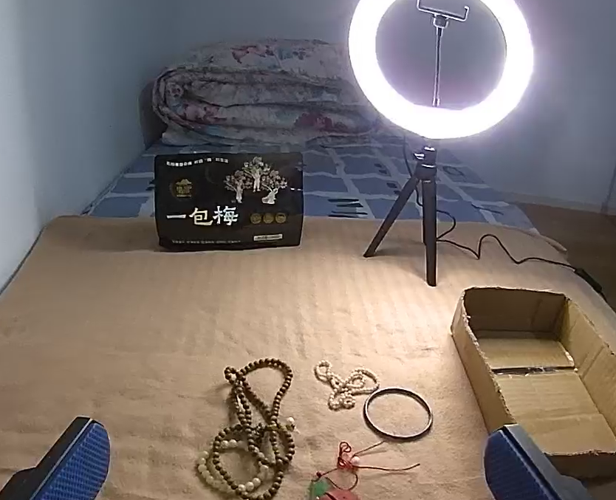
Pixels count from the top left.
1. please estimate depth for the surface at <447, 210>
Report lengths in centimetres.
around 97.0 cm
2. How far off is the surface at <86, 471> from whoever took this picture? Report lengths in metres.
around 0.088 m
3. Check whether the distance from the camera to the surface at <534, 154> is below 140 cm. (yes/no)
no
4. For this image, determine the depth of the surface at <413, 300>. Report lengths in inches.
around 24.5 in
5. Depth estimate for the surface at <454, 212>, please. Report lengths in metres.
around 0.962 m
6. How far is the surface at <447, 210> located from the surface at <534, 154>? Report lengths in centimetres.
around 131.0 cm
